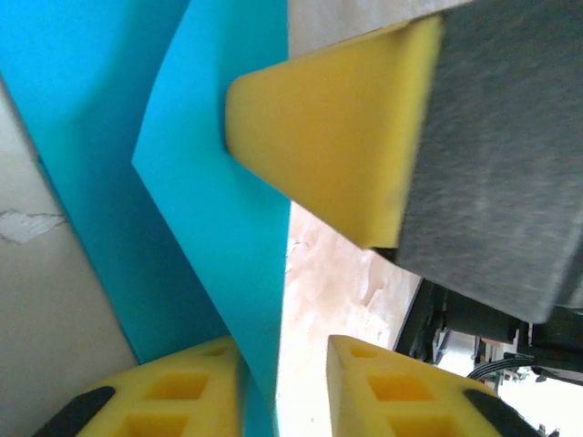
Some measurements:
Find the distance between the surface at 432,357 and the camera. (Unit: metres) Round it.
0.30
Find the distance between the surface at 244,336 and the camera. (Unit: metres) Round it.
0.08
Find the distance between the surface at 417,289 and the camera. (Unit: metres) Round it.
0.30
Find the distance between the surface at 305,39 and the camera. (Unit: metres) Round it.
0.13
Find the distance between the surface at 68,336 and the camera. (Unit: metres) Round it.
0.07
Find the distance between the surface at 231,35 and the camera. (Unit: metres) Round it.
0.07
